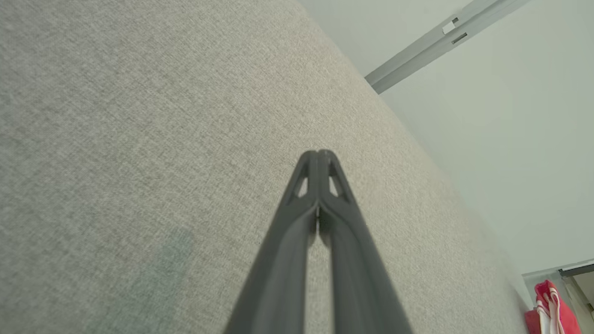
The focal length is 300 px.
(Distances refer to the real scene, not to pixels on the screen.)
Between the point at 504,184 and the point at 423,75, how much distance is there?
1.493 ft

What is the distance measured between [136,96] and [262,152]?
0.080m

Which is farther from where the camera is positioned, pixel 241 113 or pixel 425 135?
pixel 425 135

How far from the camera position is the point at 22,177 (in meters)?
0.112

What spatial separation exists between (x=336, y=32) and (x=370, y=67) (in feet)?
0.403

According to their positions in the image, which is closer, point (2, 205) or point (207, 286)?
point (2, 205)

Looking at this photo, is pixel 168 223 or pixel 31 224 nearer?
pixel 31 224

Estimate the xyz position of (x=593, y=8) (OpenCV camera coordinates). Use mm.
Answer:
(580, -307, 494)

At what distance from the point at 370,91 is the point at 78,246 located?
14.56 inches

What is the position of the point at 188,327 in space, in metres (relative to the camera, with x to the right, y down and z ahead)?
(-0.047, 0.070, 0.135)

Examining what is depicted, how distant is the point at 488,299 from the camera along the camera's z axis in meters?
0.371

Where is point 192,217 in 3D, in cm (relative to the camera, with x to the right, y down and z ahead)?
(-5.2, 2.5, 15.1)

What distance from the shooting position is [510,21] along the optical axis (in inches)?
21.97

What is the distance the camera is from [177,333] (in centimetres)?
13.2

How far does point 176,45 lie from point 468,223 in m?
0.455

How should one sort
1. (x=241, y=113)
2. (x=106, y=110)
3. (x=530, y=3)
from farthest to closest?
(x=530, y=3) → (x=241, y=113) → (x=106, y=110)

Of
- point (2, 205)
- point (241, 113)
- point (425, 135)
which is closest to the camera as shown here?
point (2, 205)

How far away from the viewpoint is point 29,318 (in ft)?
0.339

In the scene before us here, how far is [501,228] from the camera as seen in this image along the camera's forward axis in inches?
39.22

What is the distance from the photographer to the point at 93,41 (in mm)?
147

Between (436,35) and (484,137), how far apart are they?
1.084 feet

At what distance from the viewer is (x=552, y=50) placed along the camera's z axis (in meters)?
0.570

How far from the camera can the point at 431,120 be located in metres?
0.776
